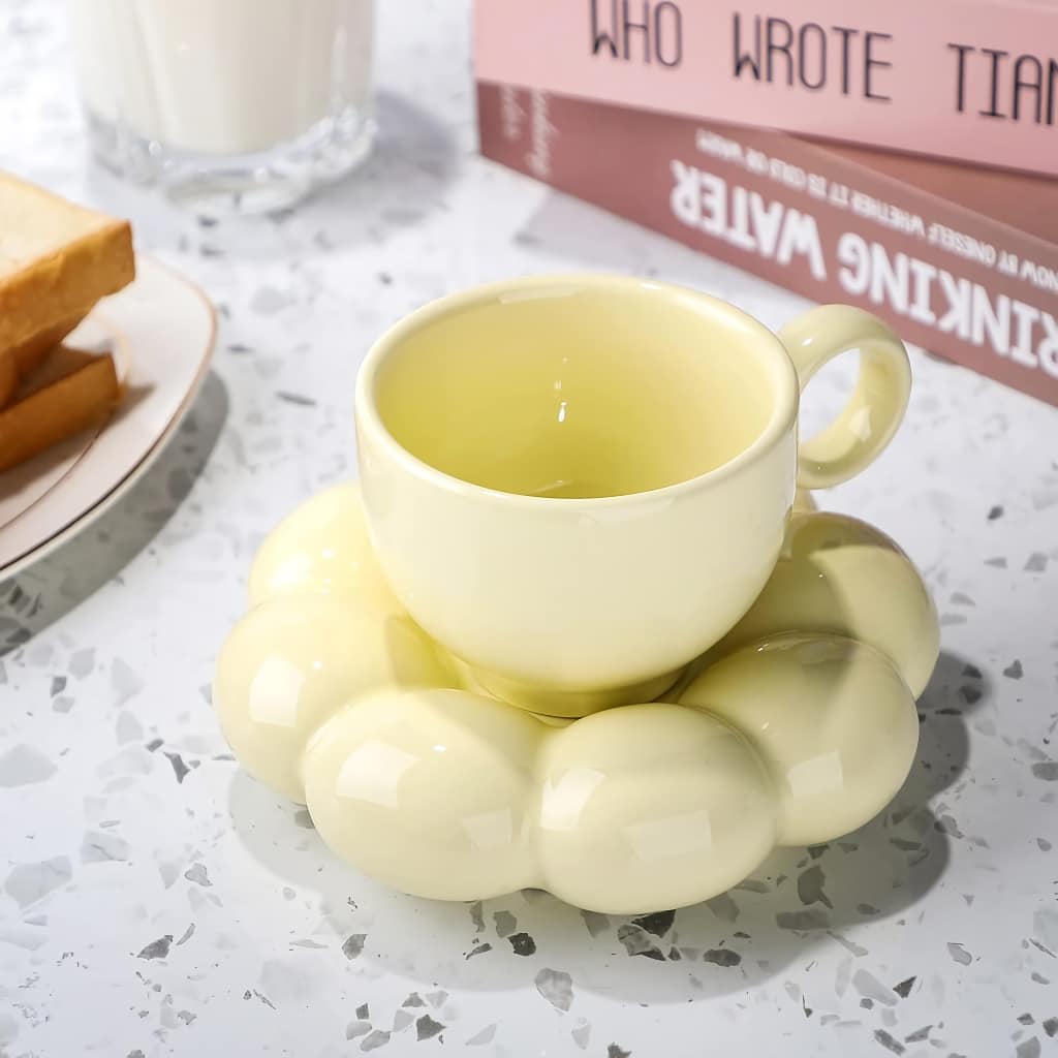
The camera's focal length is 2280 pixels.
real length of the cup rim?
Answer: It's 84mm long.
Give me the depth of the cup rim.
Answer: It's about 461mm away.
